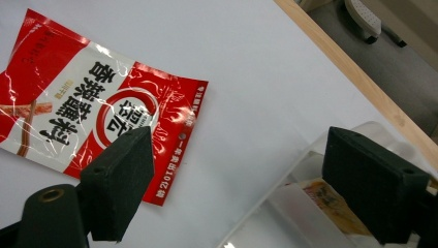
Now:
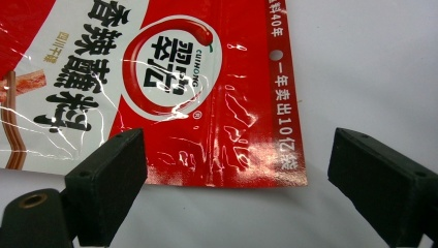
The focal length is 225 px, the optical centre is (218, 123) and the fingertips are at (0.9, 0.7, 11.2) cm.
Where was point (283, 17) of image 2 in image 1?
[195, 115]
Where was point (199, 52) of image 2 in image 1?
[145, 118]
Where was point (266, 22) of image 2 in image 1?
[186, 114]
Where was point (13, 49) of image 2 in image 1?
[39, 86]
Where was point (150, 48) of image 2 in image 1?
[118, 106]
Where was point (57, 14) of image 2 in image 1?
[70, 67]
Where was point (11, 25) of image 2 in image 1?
[42, 70]
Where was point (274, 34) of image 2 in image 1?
[186, 123]
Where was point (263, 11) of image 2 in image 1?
[188, 107]
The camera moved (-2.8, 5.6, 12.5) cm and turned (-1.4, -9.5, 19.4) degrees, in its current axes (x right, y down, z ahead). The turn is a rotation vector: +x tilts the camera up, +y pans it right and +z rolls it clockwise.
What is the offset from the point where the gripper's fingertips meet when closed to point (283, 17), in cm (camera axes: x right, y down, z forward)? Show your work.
Match in image 1: (195, 115)
Lens distortion: small
Corrected for the turn = (195, 115) rotated by (1.4, 9.5, -19.4) degrees = (229, 111)
Parallax in y = 111 − 17 = 94 px
Pixels from centre = 111 − 123 = -12 px
Depth = (focal length × move down − pixels from centre × move ahead) ÷ parallax = (225 × 5.6 − (-12) × 12.5) ÷ 94 = (1260 − (-150)) ÷ 94 = 1410 ÷ 94 = 15.0 cm
Right of the camera = (x − centre x) × depth ÷ focal length = (283 − 218) × 15.0 ÷ 225 = 4.3 cm
Down from the camera = (y − centre y) × depth ÷ focal length = (17 − 123) × 15.0 ÷ 225 = -7.1 cm
From the fingertips = (right, down, depth) − fingertips = (4.3, -7.1, 15.0) − (0.9, 0.7, 11.2) = (3.4, -7.8, 3.8) cm
If I closed now, would that point be between the fingertips? no
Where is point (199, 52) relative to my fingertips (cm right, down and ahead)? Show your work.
Match in image 1: (145, 118)
Lens distortion: small
Corrected for the turn = (145, 118) rotated by (1.4, 9.5, -19.4) degrees = (185, 130)
Parallax in y = 130 − 52 = 78 px
Pixels from centre = 130 − 123 = 7 px
Depth = (focal length × move down − pixels from centre × move ahead) ÷ parallax = (225 × 5.6 − 7 × 12.5) ÷ 78 = (1260 − 87.5) ÷ 78 = 1172.5 ÷ 78 = 15.0 cm
Right of the camera = (x − centre x) × depth ÷ focal length = (199 − 218) × 15.0 ÷ 225 = -1.3 cm
Down from the camera = (y − centre y) × depth ÷ focal length = (52 − 123) × 15.0 ÷ 225 = -4.7 cm
From the fingertips = (right, down, depth) − fingertips = (-1.3, -4.7, 15.0) − (0.9, 0.7, 11.2) = (-2.2, -5.4, 3.8) cm
If I closed now, would that point be between the fingertips? no
